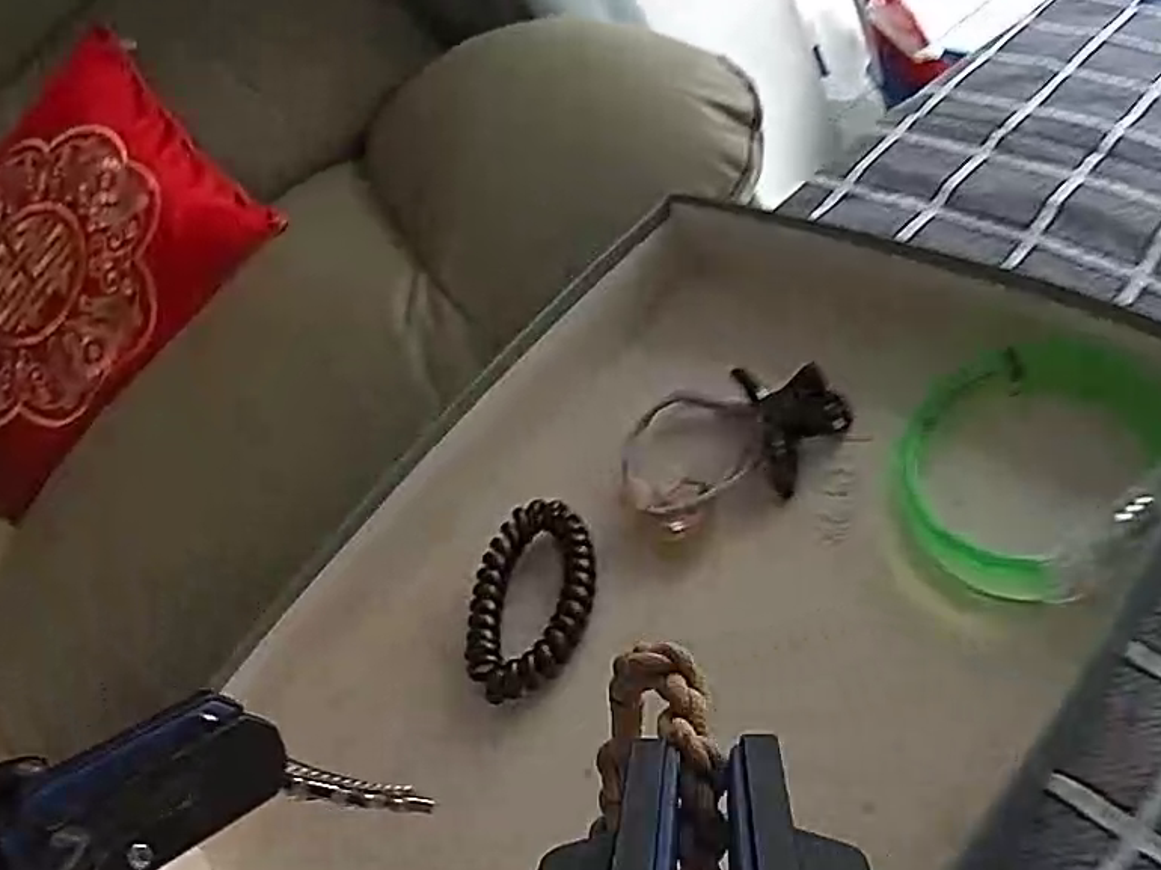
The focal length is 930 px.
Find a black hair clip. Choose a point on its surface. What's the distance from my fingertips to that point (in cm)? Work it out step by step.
Where the fingertips would meet: pixel (699, 793), depth ≈ 12.9 cm
Black hair clip: pixel (796, 413), depth ≈ 25.9 cm
Ahead = object depth - fingertip depth = 25.9 - 12.9 = 13.0 cm
Right of the fingertips ≈ 2.9 cm
Down from the fingertips ≈ -7.1 cm
Straight-line distance = √(ahead² + right² + down²) = √(13.0² + 2.9² + (-7.1)²) = 15.1 cm
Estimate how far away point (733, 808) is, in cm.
10.7
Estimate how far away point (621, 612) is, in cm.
26.0
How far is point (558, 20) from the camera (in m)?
0.67
